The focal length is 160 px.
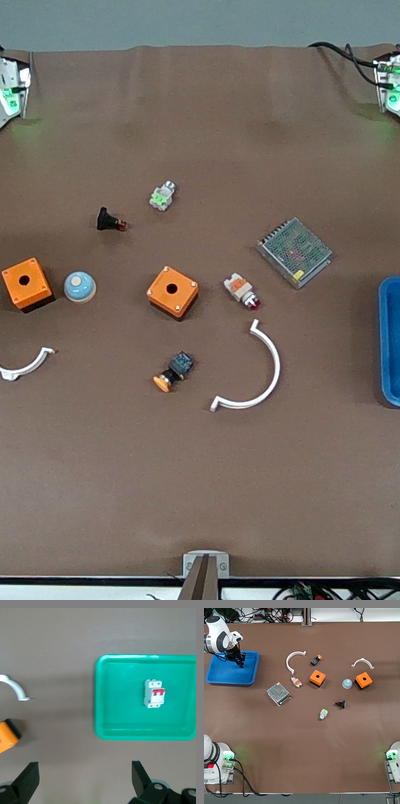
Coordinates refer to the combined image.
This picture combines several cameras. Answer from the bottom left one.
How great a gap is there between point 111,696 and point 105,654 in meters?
0.128

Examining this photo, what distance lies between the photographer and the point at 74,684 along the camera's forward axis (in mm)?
487

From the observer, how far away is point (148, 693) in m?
0.455

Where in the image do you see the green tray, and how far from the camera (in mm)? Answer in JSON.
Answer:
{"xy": [107, 710], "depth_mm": 512}

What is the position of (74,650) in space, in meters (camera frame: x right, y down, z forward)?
(-0.067, -0.161, 0.459)

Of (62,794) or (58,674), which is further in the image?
(62,794)

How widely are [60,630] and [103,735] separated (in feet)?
1.108

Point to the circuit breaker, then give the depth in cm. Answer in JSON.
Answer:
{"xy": [154, 694], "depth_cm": 42.7}

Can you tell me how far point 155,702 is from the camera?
0.436 metres

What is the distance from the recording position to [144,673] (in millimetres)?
481

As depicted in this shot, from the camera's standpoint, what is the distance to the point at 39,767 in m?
0.567

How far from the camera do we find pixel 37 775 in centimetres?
14.4

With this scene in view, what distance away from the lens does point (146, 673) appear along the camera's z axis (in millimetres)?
482

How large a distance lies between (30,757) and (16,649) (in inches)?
14.18

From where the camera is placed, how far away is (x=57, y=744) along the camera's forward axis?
1.779ft

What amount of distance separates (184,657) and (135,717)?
0.225 meters

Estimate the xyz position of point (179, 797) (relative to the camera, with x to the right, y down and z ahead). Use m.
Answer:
(0.052, 0.058, 0.099)

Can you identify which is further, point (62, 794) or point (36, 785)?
point (62, 794)

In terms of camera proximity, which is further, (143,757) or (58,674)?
(143,757)
